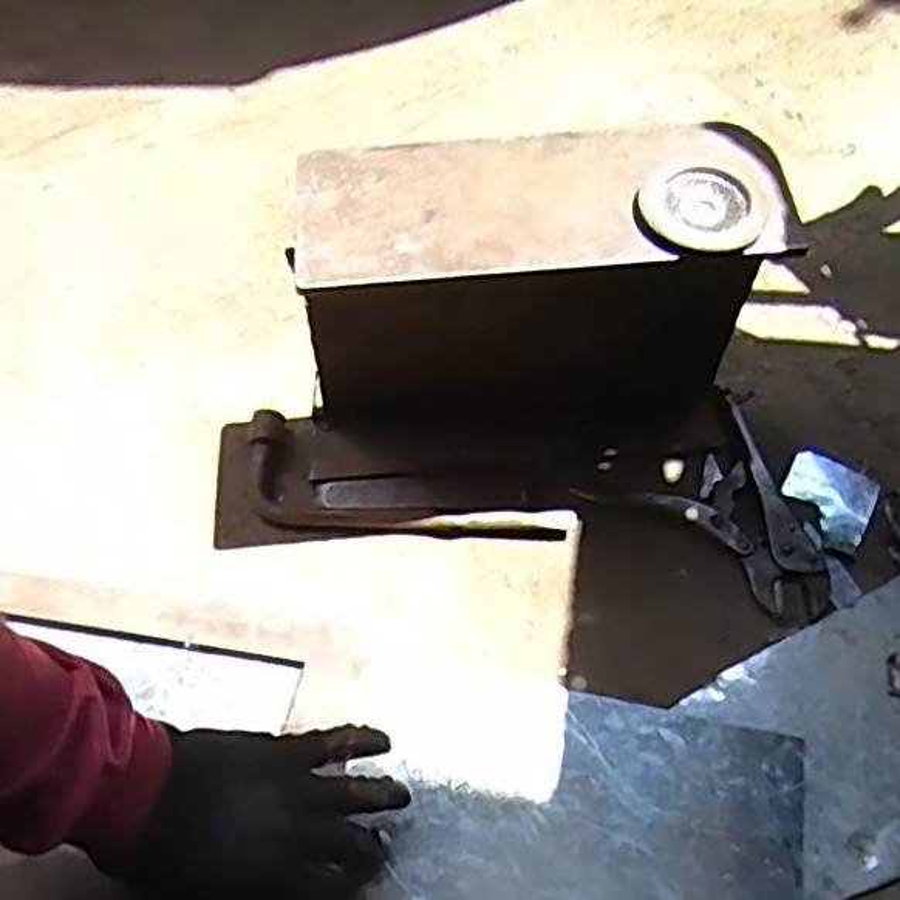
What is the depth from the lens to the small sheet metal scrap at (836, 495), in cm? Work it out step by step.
Opposite edges: (783, 480), (870, 524)
Actual span across the view ≈ 8.2 cm
Span in pixels = √((870 − 783)² + (524 − 480)²) = 97 px
Focal length ≈ 890 px
Depth = focal length × actual span / span in pixels = 890 × 8.2 / 97 = 75.2 cm
